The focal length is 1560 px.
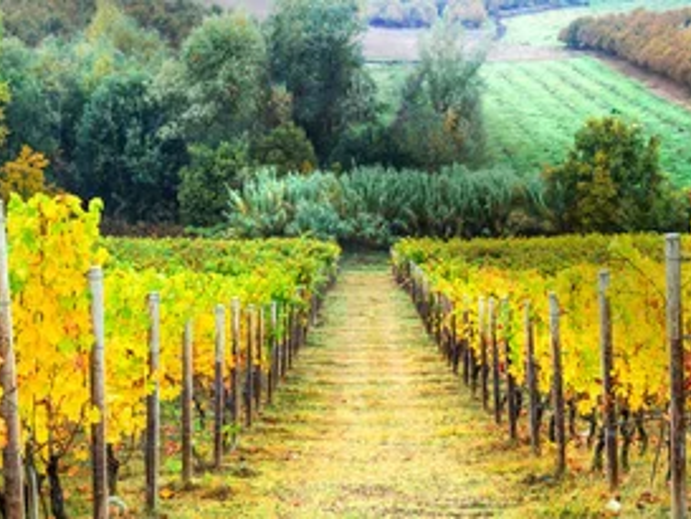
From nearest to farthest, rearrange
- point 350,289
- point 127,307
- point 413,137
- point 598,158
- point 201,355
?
point 127,307 → point 201,355 → point 350,289 → point 598,158 → point 413,137

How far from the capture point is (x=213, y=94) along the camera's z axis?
67.6m

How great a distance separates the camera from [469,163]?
71.5 m

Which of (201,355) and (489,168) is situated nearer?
(201,355)

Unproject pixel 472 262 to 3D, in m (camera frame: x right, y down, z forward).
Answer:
(3.34, 0.07, 41.22)

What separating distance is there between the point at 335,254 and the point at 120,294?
3708cm

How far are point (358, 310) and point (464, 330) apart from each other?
16890 mm

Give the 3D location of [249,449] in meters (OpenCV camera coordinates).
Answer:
(-0.90, 1.78, 14.72)

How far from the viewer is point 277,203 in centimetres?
5759

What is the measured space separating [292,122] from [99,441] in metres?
59.4

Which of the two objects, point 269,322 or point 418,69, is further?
point 418,69

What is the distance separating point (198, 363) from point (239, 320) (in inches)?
59.9

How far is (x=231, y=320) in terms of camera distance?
15.9m

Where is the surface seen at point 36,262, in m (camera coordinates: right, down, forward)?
(-1.74, 0.01, 8.87)

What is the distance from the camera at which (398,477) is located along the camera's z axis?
12845 millimetres

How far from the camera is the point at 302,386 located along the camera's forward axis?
21.6 metres

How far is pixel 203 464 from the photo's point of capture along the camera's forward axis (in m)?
13.1

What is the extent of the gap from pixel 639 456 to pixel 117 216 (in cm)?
5723

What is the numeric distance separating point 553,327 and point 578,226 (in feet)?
158

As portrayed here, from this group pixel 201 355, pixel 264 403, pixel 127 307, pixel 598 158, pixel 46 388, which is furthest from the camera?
pixel 598 158

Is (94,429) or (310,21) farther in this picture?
(310,21)

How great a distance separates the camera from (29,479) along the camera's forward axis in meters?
9.16

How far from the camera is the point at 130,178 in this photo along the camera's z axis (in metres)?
69.8
